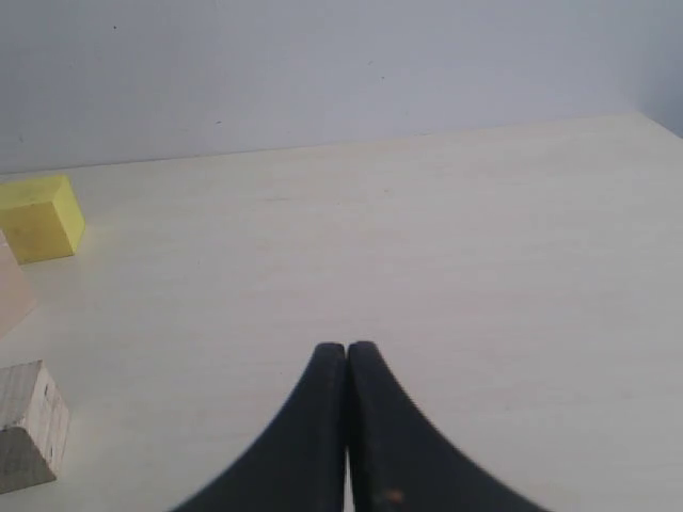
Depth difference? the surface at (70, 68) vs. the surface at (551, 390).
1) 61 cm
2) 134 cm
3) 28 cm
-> 3)
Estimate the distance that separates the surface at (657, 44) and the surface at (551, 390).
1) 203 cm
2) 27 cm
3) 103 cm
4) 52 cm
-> 4)
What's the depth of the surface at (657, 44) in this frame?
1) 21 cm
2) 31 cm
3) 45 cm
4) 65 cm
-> 4)
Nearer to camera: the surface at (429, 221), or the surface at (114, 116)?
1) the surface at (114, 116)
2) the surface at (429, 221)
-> 2)
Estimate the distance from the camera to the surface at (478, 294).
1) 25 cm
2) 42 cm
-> 2)
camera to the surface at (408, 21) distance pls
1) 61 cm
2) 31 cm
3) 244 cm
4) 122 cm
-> 1)
